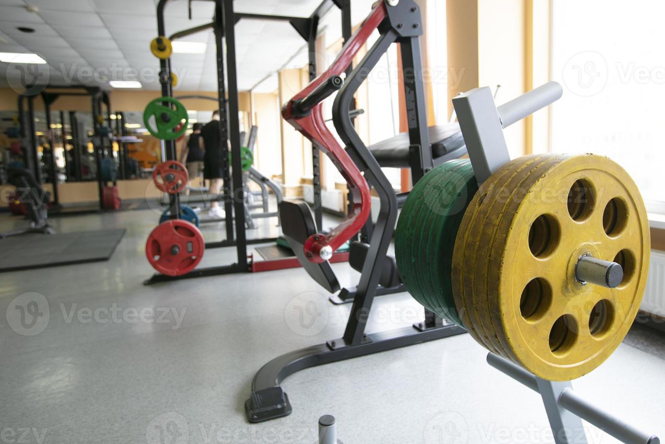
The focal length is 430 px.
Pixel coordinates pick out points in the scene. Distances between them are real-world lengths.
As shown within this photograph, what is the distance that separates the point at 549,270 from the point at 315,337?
5.60ft

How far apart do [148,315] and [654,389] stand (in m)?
2.62

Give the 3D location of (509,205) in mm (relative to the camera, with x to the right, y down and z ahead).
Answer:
(285, -26, 688)

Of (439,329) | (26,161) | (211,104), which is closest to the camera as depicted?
(439,329)

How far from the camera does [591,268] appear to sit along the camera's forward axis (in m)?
0.70

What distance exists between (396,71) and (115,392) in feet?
13.0

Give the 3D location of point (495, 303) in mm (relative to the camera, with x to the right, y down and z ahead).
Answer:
(260, 128, 684)

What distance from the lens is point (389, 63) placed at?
4514 millimetres

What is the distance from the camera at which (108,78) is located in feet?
29.2

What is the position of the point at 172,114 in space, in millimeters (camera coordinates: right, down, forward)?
(-1243, -834, 3365)

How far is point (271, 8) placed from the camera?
5325 mm

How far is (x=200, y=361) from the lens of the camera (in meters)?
2.07

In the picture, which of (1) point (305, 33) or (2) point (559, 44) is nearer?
(2) point (559, 44)

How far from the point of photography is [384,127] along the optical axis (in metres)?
5.70

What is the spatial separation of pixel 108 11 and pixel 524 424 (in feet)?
19.0

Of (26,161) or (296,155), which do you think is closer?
(26,161)

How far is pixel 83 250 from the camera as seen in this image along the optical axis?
4681 mm

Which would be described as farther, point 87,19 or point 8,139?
point 8,139

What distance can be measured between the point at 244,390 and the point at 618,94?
8.37 ft

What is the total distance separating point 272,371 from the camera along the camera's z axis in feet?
5.88

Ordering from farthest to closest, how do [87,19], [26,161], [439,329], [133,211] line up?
1. [133,211]
2. [26,161]
3. [87,19]
4. [439,329]

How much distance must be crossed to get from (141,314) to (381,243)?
169 cm

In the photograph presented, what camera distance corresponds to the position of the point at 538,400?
5.27ft
